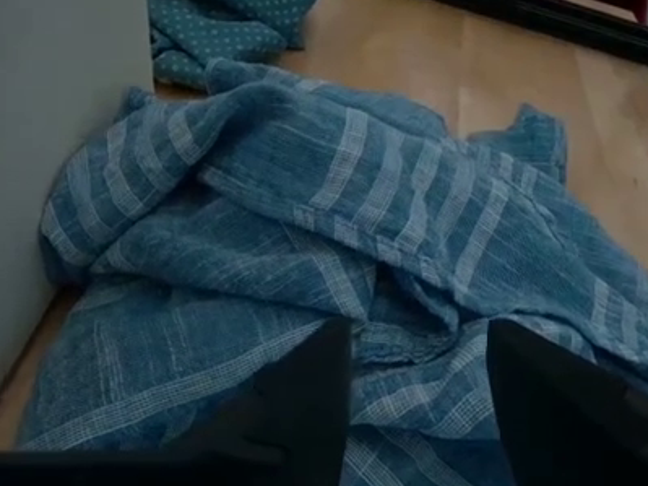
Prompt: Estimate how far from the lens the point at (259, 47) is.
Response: Maybe 389 mm.

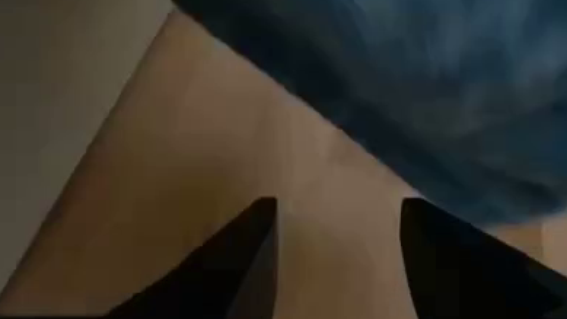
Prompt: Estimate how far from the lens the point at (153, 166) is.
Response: Maybe 209 mm.

